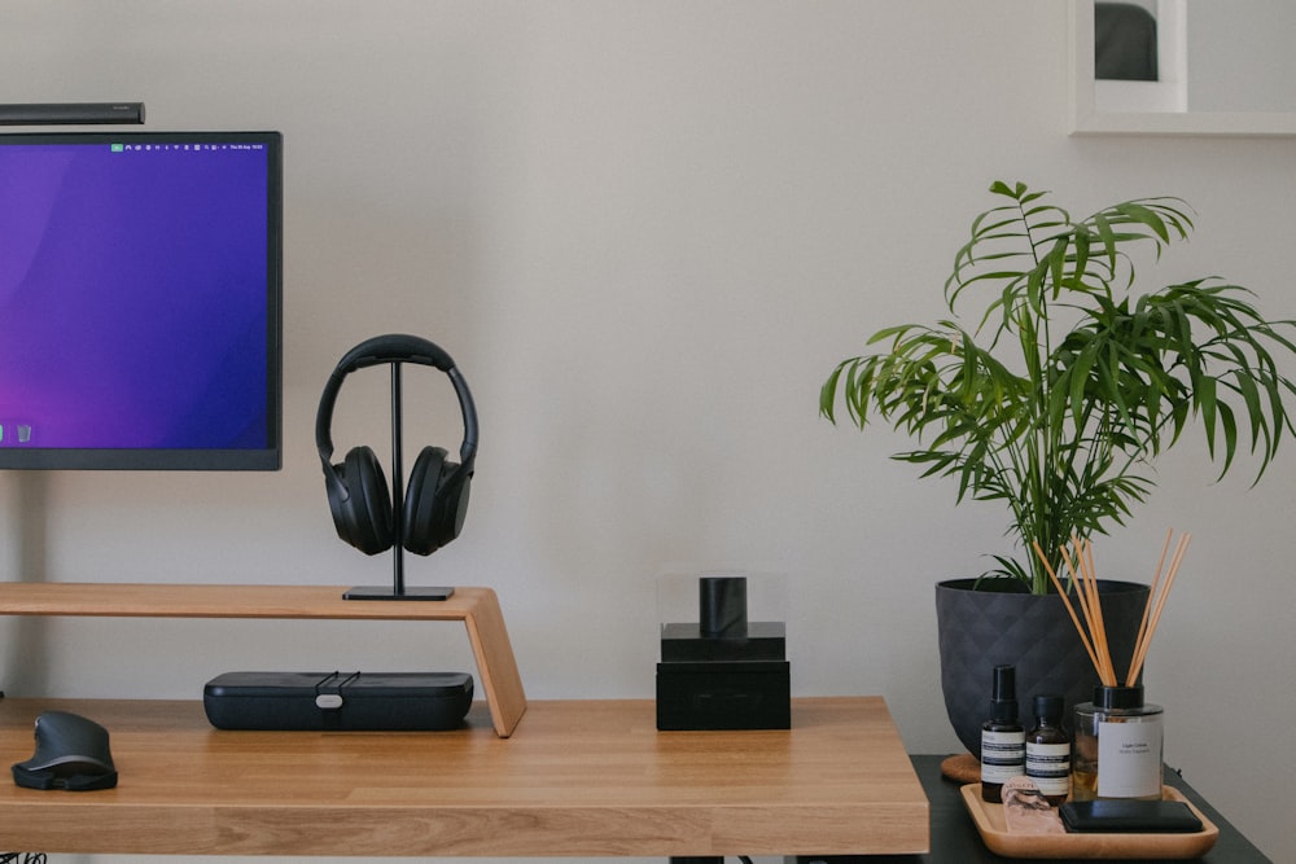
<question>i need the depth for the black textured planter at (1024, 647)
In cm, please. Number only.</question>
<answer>168</answer>
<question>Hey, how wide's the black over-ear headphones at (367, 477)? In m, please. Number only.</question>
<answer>0.15</answer>
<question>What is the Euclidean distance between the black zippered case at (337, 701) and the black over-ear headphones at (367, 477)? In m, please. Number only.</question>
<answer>0.21</answer>
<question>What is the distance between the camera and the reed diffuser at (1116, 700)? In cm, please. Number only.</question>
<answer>159</answer>
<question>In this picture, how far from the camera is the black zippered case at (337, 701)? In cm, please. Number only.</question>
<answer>178</answer>
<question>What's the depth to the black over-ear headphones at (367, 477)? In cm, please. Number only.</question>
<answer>179</answer>
